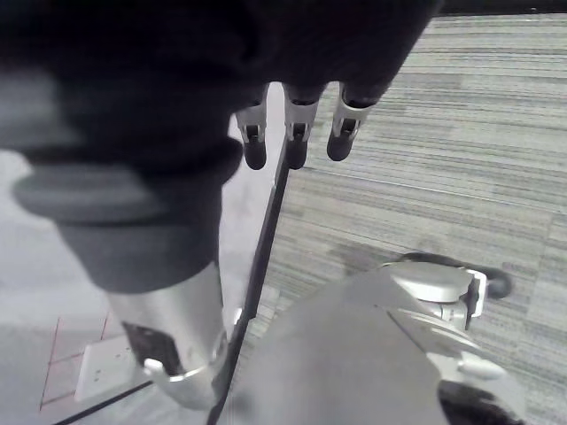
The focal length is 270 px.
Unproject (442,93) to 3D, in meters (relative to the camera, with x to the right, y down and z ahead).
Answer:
(0.374, -0.290, 0.601)

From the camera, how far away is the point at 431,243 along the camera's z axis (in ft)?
1.899

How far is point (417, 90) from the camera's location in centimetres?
62.5

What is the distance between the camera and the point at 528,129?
0.525m

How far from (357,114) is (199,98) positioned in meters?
0.111

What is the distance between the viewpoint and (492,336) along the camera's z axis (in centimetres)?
51.6

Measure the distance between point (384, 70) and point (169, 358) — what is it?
10.0 centimetres

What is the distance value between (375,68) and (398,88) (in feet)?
2.297

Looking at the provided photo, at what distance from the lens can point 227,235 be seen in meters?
0.689

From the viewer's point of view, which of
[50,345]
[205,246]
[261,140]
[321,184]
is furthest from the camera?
[321,184]

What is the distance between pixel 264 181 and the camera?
69.5 cm

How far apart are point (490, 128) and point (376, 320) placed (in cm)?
60.4

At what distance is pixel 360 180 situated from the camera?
0.662 meters

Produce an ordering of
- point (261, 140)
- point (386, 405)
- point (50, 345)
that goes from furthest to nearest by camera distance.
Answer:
point (50, 345) > point (261, 140) > point (386, 405)

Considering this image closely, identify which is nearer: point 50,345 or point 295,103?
point 295,103

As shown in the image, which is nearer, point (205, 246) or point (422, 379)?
point (205, 246)

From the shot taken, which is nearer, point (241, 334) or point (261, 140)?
point (261, 140)

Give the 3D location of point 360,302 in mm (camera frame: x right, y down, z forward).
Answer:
(56, 54, 179)

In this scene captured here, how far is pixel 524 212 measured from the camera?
51.5cm

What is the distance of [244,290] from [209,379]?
71.6cm

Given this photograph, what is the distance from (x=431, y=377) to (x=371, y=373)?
30mm

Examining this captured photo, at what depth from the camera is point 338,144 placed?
0.178m

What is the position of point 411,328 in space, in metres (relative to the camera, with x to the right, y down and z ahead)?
(0.080, 0.063, 0.158)
